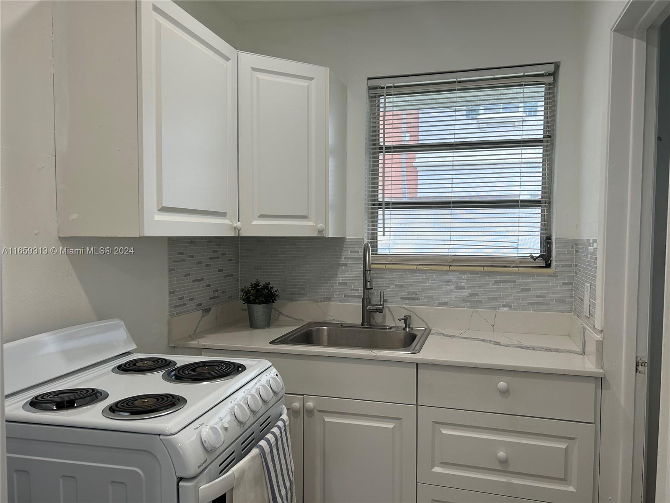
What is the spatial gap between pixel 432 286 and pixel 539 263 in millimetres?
534

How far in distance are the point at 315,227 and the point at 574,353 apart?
1232 mm

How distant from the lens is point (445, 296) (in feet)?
8.05

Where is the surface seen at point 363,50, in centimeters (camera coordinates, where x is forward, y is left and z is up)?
(255, -15, 106)

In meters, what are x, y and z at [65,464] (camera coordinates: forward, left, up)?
(1.14, 0.64, -0.51)

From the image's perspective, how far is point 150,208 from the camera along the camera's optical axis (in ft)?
5.02

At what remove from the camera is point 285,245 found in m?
2.70

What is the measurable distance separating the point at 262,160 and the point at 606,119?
1.37 metres

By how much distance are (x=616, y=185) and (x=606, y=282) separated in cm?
35

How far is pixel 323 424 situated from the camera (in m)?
2.00

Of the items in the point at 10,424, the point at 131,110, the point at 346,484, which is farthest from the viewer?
the point at 346,484

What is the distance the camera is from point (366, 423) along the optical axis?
1.96m

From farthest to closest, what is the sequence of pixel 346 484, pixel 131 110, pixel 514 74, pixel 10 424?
pixel 514 74
pixel 346 484
pixel 131 110
pixel 10 424

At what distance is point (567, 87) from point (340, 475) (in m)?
2.03

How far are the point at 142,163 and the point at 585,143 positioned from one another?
1.81 metres

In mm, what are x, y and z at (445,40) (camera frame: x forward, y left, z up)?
(2434, -560, 1067)

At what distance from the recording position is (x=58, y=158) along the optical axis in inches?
61.4

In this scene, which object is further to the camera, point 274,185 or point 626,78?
point 274,185

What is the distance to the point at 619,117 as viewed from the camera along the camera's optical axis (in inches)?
66.5

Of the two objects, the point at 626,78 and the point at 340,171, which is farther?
the point at 340,171

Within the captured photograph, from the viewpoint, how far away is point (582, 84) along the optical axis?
7.25 ft

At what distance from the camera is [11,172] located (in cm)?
142
